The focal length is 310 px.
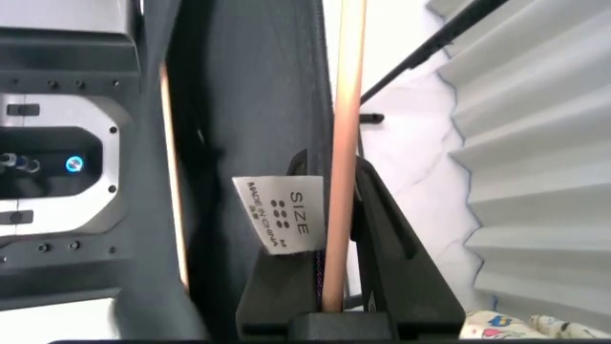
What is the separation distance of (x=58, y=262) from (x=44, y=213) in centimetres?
4.9

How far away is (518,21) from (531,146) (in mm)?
470

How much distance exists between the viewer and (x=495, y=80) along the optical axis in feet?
4.16

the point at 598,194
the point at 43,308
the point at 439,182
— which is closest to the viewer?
the point at 43,308

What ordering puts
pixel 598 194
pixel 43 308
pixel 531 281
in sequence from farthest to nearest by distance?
pixel 531 281 → pixel 598 194 → pixel 43 308

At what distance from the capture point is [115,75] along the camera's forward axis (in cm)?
33.1

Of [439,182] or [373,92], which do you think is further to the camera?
[439,182]

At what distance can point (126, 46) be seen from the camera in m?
0.32

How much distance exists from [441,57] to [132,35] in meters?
1.51

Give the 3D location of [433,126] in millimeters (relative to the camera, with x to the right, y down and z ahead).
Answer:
(603, -206, 1421)

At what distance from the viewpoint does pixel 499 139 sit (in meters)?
1.21

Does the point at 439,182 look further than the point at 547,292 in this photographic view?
Yes

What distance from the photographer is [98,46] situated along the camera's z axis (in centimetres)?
31.8

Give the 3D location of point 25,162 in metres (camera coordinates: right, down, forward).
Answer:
(-0.266, -0.008, 0.289)

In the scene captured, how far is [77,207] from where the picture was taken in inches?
11.41

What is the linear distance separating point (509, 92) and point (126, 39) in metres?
1.33

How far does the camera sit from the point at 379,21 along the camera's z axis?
55.99 inches

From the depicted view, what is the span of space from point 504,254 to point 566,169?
15.01 inches

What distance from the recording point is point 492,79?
50.81 inches

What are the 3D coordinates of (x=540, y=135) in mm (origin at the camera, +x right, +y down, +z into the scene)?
(840, -127, 1075)

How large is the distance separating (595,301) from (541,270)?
171 millimetres

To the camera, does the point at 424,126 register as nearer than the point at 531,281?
No

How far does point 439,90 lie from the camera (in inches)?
57.95
